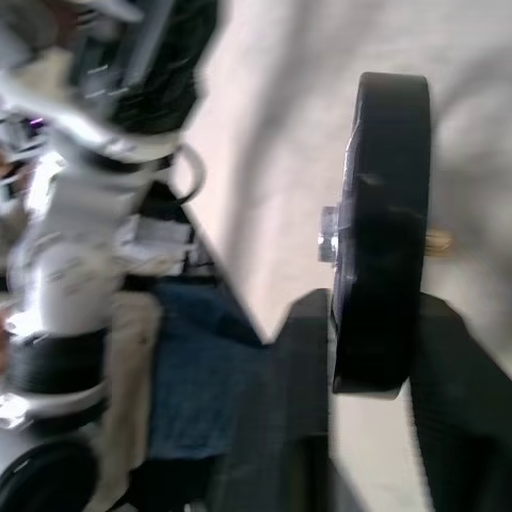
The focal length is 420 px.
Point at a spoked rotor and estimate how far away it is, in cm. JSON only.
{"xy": [386, 212], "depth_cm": 7.2}
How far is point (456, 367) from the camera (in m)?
0.067
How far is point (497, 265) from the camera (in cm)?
12.8
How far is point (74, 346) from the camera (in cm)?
27.3
